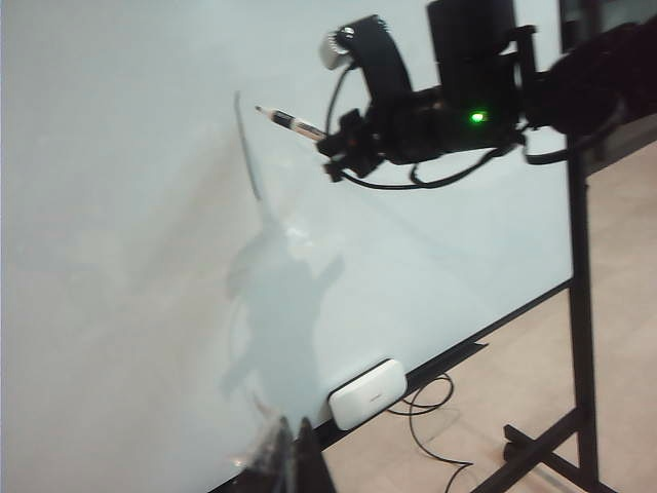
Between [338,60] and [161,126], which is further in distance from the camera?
[161,126]

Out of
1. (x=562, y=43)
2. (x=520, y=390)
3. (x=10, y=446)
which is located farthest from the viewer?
(x=520, y=390)

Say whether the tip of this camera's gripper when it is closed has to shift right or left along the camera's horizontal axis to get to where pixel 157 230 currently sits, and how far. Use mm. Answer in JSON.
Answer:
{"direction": "left", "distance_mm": 196}

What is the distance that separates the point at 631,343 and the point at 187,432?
67.20 inches

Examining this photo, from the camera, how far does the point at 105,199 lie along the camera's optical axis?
1.645ft

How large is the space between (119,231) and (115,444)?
0.838 ft

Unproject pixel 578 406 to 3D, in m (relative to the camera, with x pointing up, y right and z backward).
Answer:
(-0.363, 0.552, -1.074)

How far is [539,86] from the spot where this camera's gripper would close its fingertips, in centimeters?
31.0

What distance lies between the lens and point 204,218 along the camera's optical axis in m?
0.56

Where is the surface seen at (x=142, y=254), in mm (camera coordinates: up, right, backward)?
(-7, -221, -530)

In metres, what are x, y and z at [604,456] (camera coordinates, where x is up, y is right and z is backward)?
(-0.586, 0.749, -1.312)

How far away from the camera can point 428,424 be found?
1.59m

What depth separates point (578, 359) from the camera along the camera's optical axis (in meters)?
1.03

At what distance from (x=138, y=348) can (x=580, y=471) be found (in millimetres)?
1111

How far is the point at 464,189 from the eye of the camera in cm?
75.3

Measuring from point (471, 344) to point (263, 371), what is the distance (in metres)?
0.38

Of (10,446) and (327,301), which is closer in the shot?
(10,446)

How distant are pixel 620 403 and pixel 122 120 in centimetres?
161.2

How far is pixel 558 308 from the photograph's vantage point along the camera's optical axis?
204.7 centimetres

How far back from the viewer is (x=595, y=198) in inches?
121.47

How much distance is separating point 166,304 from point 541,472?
122.4cm

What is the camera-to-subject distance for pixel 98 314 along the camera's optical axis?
0.52 meters

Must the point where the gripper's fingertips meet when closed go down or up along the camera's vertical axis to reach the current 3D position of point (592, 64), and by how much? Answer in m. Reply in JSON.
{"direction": "up", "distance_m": 0.157}

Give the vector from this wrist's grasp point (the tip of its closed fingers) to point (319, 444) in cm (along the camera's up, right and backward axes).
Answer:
(-25.0, -1.7, -59.0)

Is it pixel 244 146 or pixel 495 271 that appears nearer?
pixel 244 146

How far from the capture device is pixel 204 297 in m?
0.58

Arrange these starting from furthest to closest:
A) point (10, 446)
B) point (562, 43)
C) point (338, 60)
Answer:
point (562, 43)
point (10, 446)
point (338, 60)
